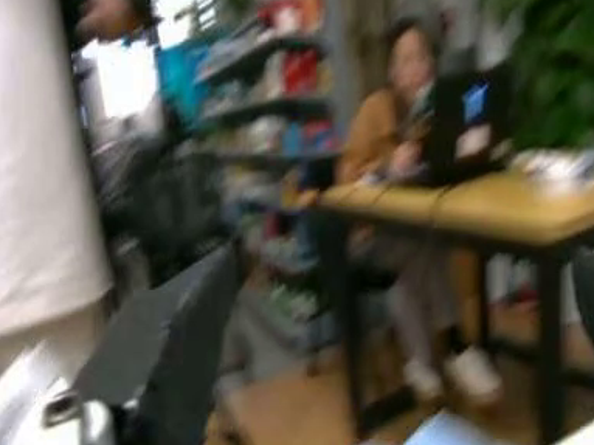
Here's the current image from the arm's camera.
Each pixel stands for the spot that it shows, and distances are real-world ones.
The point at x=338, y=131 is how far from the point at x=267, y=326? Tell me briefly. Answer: I get 1.03 meters.
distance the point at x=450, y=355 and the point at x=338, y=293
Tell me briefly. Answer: Estimated: 0.45 meters.
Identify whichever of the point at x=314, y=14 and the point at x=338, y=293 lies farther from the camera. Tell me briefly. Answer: My answer is the point at x=314, y=14.
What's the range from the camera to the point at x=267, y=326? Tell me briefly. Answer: It's roughly 3.12 meters from the lens.
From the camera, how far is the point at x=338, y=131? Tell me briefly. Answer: It's roughly 2.68 meters from the lens.
